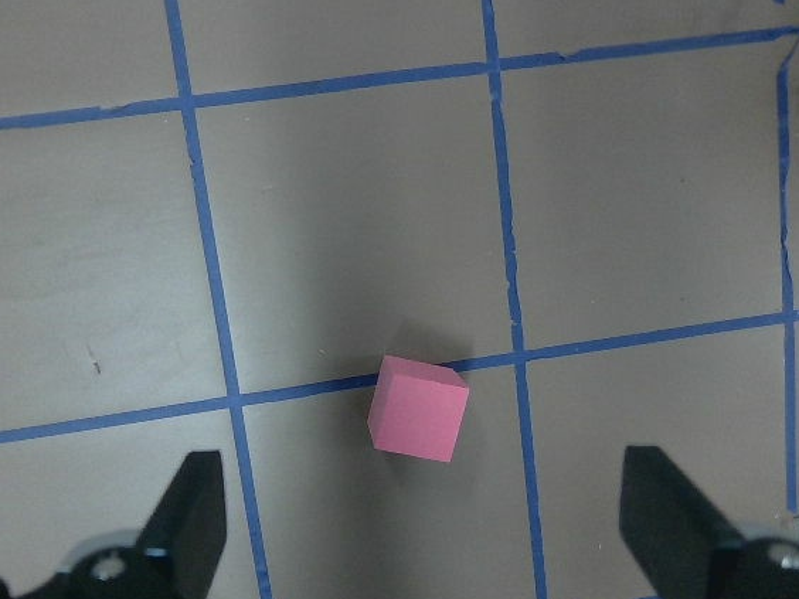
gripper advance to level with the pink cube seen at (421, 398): 12 in
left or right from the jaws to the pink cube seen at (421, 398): Right
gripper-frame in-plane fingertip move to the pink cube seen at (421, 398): 1 in right, then 4 in down
